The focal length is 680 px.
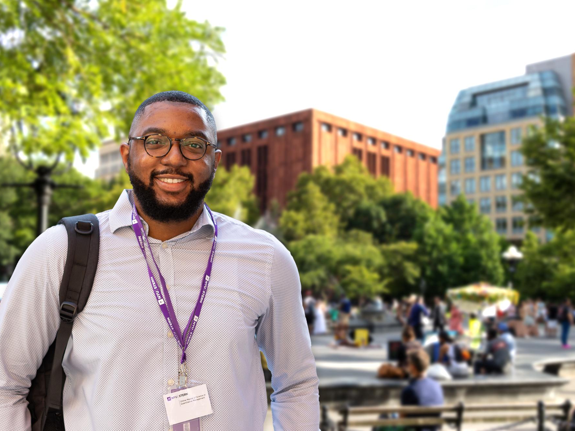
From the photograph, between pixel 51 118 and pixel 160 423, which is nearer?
pixel 160 423

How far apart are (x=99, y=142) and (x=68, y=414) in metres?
7.38

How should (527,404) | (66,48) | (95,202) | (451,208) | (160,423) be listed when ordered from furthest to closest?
(451,208), (95,202), (66,48), (527,404), (160,423)

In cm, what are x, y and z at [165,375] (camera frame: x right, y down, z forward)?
(-33, 44, 188)

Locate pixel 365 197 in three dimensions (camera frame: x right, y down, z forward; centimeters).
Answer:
(747, -177, 6502)

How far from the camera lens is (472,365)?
626 inches

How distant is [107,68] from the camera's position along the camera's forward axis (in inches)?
362

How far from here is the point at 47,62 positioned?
8826 mm

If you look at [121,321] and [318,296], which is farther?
[318,296]

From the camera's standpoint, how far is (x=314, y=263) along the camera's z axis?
49.4 m

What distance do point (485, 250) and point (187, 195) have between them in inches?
2387

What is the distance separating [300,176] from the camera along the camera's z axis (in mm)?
66126

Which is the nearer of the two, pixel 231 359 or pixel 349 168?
pixel 231 359

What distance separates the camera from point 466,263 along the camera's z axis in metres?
59.0

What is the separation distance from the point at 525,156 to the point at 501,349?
9451 mm

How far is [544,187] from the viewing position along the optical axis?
19.8m

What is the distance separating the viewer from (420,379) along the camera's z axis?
779 cm

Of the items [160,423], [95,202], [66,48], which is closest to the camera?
[160,423]

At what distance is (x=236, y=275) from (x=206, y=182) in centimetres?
29

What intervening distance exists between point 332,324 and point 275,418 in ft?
104

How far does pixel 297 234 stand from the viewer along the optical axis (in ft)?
188

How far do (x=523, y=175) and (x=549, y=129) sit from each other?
1.76 meters

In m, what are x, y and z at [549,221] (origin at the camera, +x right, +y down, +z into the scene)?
(7.94, 0.17, 20.14)
